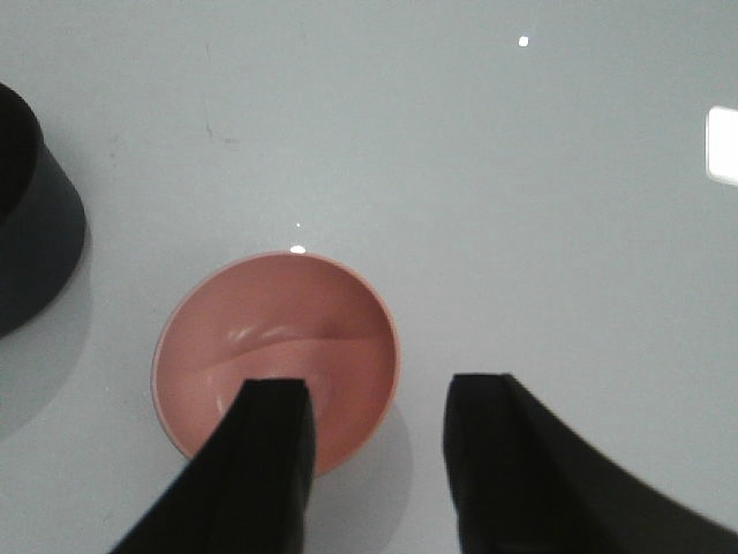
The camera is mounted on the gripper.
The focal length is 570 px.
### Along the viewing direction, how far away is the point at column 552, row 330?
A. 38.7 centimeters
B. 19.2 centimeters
A. 38.7 centimeters

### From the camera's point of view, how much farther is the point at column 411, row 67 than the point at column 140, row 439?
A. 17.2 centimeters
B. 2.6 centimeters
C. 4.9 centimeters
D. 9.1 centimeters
A. 17.2 centimeters

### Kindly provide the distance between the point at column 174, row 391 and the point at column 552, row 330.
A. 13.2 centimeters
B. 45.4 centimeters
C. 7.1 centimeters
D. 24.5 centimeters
D. 24.5 centimeters

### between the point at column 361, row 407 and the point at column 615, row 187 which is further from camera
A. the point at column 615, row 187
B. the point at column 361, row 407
A. the point at column 615, row 187

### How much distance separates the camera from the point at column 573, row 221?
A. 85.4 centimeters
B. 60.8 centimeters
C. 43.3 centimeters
C. 43.3 centimeters

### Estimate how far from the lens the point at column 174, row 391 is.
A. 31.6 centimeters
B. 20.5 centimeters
A. 31.6 centimeters

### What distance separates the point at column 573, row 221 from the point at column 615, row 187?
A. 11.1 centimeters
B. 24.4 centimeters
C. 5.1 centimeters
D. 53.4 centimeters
C. 5.1 centimeters

